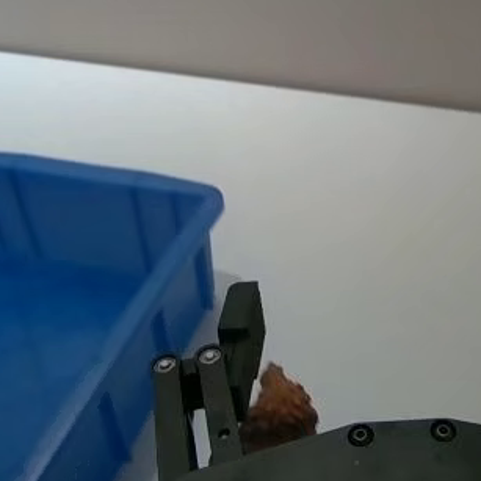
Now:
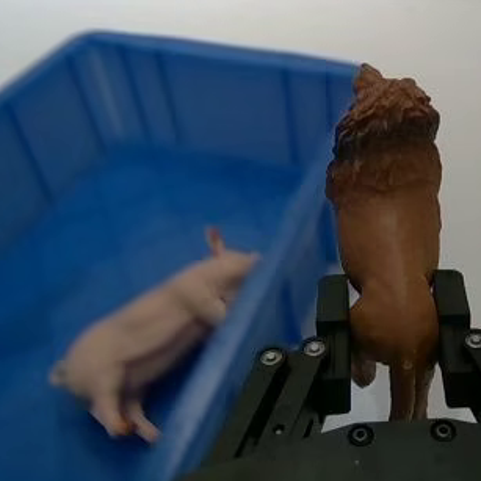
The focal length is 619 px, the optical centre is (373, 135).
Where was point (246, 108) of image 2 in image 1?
[99, 221]
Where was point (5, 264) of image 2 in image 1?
out of view
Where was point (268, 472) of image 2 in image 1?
on the gripper
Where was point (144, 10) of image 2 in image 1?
[20, 110]
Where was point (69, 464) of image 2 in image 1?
out of view
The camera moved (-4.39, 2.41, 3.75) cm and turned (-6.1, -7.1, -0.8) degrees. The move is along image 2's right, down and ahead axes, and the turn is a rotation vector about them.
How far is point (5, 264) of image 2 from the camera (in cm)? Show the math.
Same point in image 1: out of view, so can't triangulate
Depth ≈ 29.8 cm
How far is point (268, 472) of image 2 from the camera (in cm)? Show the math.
Same point in image 1: it moves with the camera, so can't triangulate
Depth ≈ 10.5 cm
